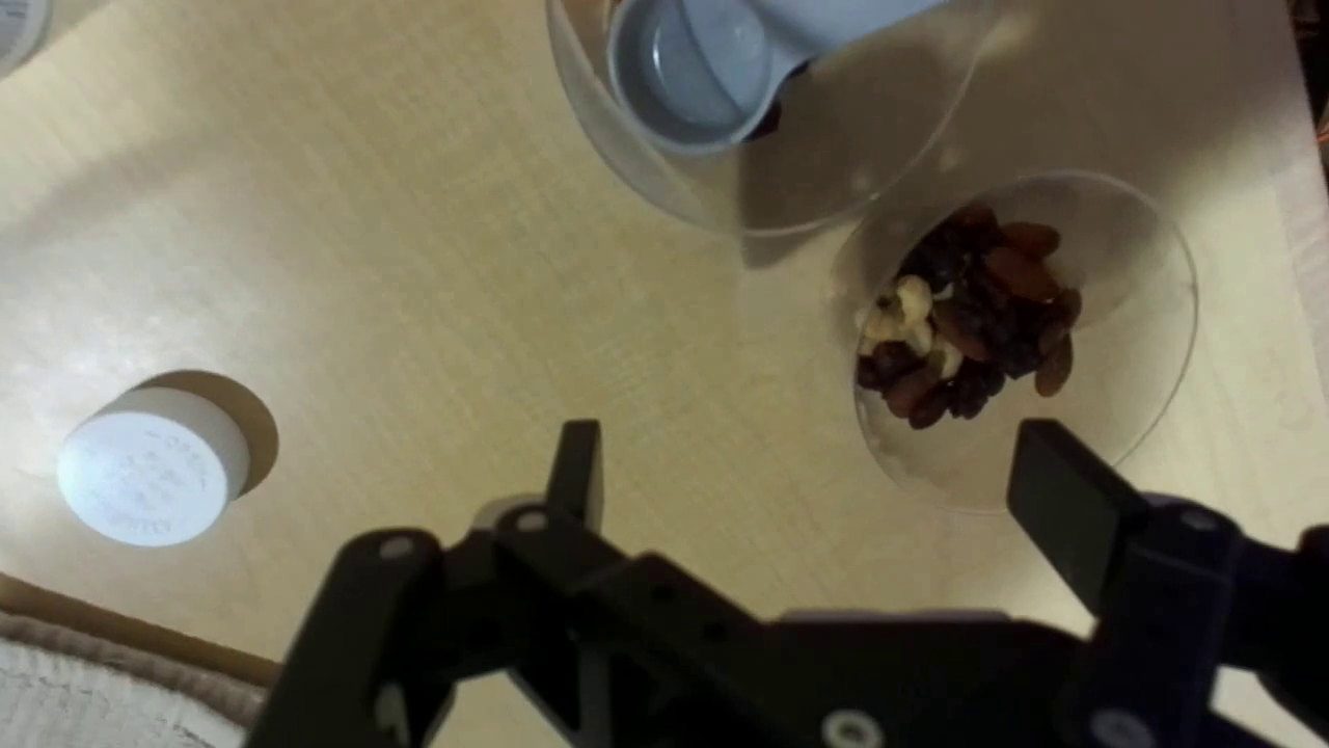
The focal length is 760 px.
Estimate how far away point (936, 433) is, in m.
0.27
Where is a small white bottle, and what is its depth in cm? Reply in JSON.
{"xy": [16, 43], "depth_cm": 18.0}
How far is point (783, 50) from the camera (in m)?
0.18
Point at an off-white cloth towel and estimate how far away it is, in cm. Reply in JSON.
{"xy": [95, 694], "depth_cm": 23.8}
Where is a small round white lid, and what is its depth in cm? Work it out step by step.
Position in the image: (154, 455)
Opposite edges: (99, 412), (211, 524)
Size in the image = √((211 - 99)² + (524 - 412)²) = 158 px
Real size ≈ 4.2 cm
Depth = focal length × real size / size in the image = 760 × 4.2 / 158 = 20.2 cm
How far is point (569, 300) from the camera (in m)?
0.23
